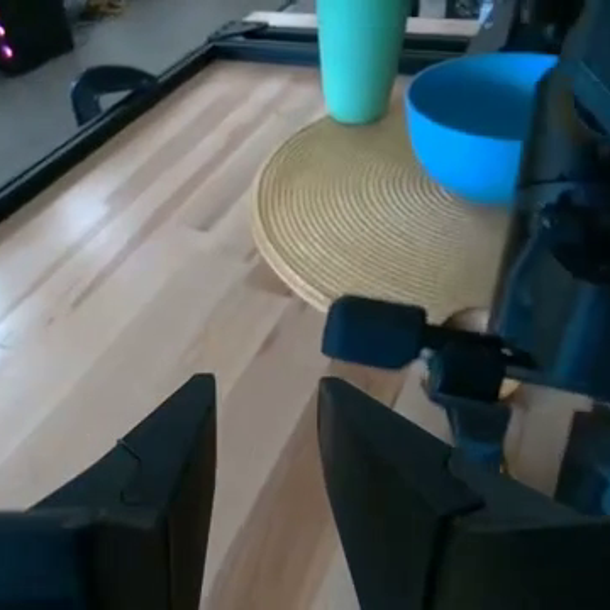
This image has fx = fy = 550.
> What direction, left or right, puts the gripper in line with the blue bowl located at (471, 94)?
Right.
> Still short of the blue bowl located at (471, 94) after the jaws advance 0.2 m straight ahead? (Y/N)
Y.
